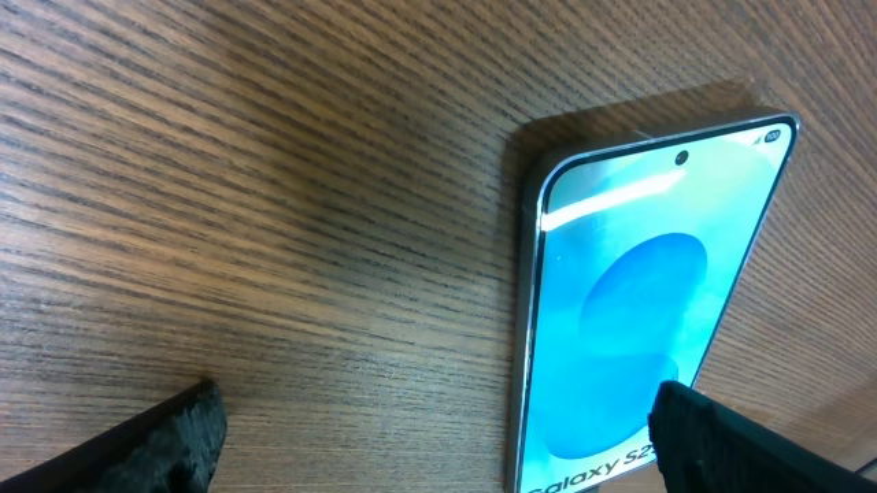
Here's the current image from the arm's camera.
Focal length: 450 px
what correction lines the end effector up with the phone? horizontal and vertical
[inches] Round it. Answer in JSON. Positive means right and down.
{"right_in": 2, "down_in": -1}

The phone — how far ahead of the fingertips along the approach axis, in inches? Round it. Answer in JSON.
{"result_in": 1}

